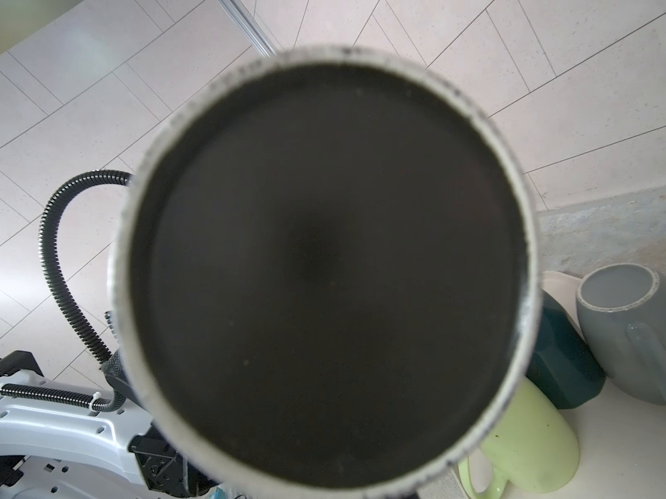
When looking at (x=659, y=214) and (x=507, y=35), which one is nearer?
(x=659, y=214)

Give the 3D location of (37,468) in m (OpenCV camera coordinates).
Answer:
(-0.321, 0.222, 0.299)

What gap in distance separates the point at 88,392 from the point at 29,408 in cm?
4.2

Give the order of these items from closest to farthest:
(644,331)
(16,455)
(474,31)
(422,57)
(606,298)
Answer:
(644,331) < (606,298) < (16,455) < (474,31) < (422,57)

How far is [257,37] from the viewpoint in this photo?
772mm

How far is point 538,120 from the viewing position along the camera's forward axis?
45.5cm

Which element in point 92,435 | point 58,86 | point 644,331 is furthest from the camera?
point 58,86

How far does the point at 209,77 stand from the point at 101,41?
21.5 centimetres

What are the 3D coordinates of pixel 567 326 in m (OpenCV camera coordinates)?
(0.224, 0.070, 0.255)

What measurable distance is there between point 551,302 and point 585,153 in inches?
12.68

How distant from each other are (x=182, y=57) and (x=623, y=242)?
0.941m

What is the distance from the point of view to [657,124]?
0.362 meters

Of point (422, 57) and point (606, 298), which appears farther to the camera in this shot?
point (422, 57)

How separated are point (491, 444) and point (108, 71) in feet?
3.105

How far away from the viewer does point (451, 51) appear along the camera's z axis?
48.1cm

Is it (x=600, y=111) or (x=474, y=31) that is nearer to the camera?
(x=600, y=111)

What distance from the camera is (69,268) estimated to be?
0.632 m

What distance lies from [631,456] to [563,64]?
442 millimetres

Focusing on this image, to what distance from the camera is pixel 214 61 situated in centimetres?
75.2

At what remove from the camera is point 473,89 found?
0.496m

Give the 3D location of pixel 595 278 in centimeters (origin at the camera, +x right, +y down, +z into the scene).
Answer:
(23.4, 2.5, 23.9)

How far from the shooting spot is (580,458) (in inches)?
9.27

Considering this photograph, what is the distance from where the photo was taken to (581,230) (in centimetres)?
42.3
